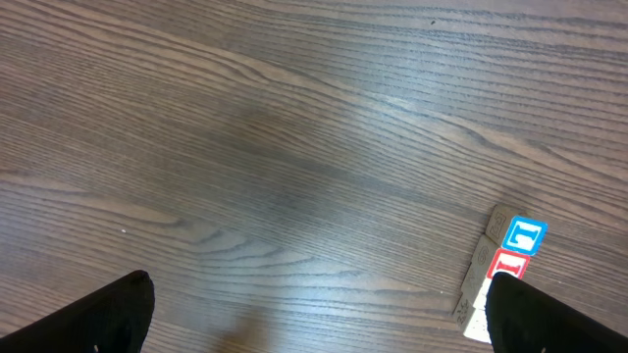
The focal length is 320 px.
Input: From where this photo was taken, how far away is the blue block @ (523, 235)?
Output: about 10.4 in
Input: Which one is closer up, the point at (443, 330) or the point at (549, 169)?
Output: the point at (549, 169)
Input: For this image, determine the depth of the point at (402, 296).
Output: about 12.5 in
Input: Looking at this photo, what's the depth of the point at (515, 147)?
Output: about 10.9 in
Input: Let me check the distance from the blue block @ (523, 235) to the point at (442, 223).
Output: about 2.6 in
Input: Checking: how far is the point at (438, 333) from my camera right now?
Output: about 12.8 in
